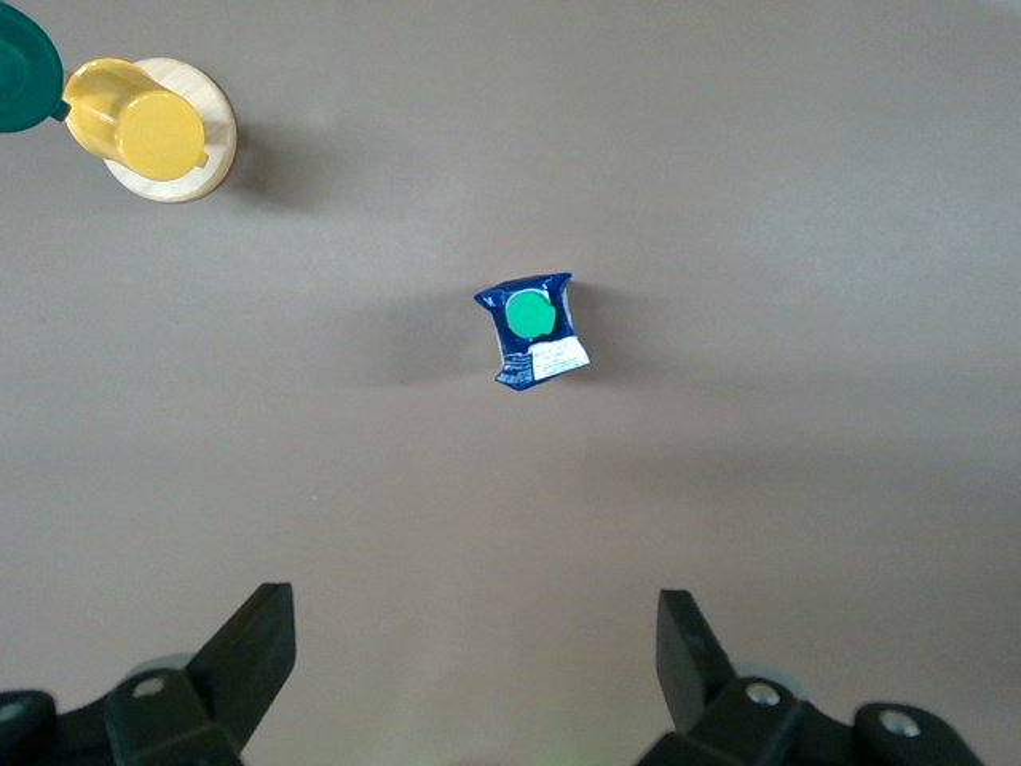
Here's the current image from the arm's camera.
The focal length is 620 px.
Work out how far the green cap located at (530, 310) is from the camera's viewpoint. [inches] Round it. about 16 in
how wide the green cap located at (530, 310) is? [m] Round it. about 0.03 m
